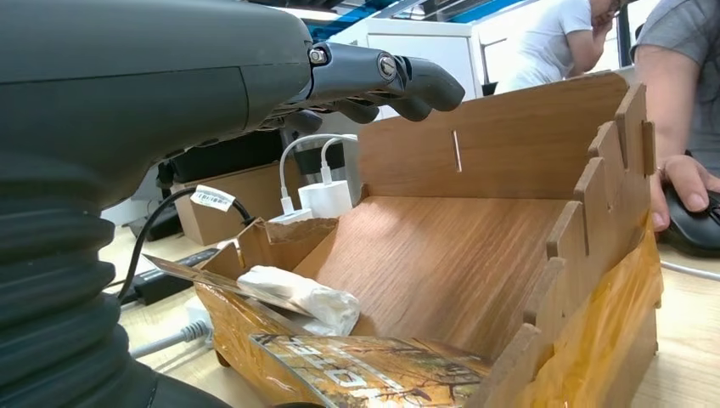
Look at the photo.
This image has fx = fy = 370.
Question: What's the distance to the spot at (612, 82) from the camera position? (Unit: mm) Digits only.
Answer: 163

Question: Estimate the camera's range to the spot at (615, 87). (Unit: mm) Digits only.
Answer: 163

